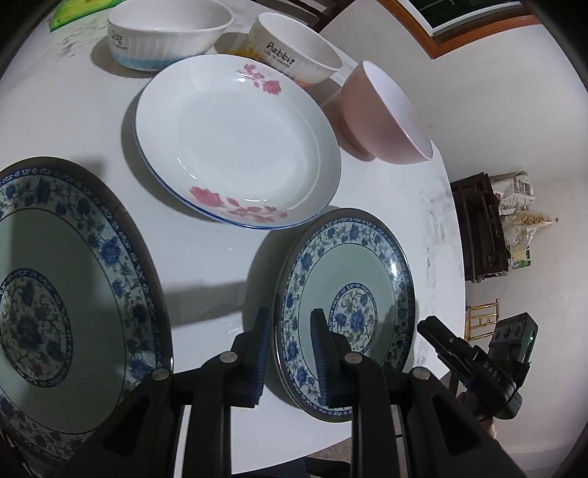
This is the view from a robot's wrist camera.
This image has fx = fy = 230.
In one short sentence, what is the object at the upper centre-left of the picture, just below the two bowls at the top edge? It is a white plate with pink floral decoration and a blue rim.
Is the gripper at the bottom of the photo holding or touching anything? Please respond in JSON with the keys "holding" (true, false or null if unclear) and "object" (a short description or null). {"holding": null, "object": null}
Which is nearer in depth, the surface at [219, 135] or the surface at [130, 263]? Between the surface at [219, 135] and the surface at [130, 263], the one that comes first in depth is the surface at [130, 263].
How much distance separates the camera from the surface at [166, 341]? Relative to the camera, the surface at [166, 341] sits at a depth of 9.9 cm.
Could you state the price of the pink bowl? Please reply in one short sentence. The price of the pink bowl cannot be determined from the photo.
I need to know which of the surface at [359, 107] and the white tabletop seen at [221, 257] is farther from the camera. Between the white tabletop seen at [221, 257] and the surface at [359, 107], the one that lies farther from the camera is the surface at [359, 107].
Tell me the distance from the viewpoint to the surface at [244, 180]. The estimated depth of the surface at [244, 180] from the camera is 16.3 cm.
